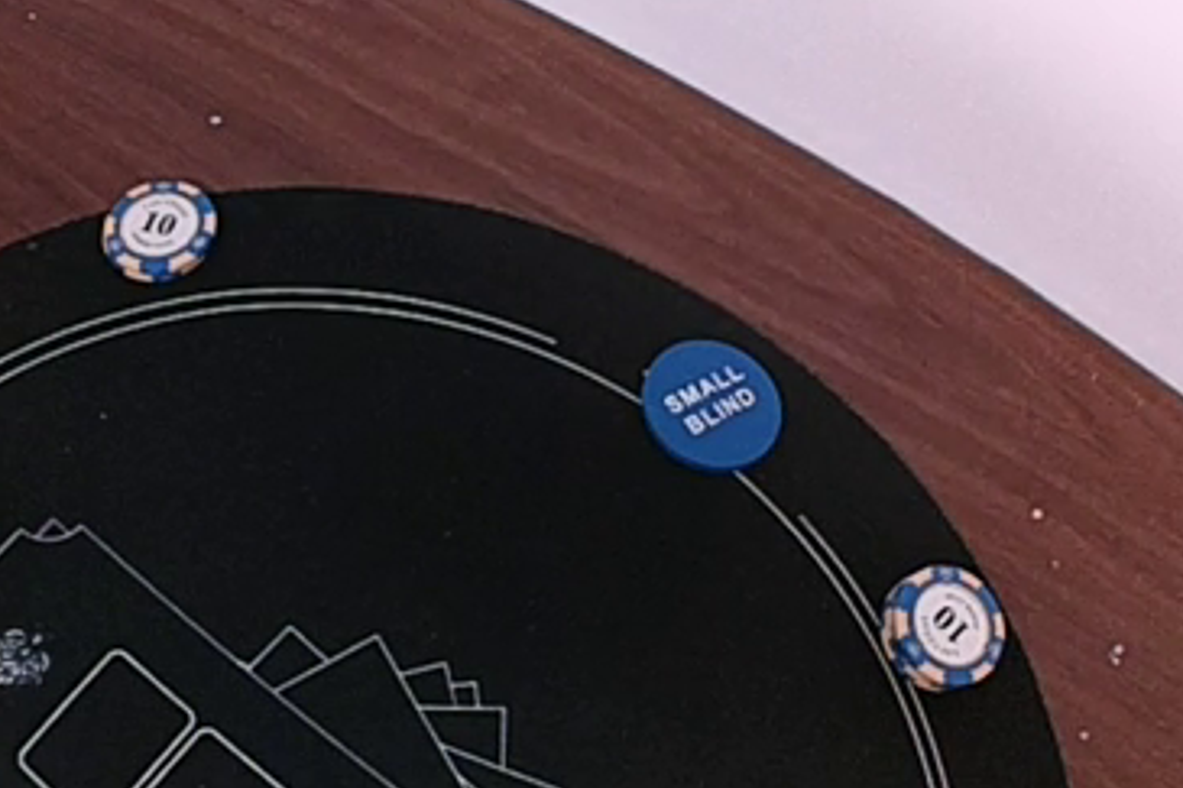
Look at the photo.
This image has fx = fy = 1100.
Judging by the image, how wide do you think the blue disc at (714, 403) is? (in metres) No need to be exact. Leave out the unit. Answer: 0.05
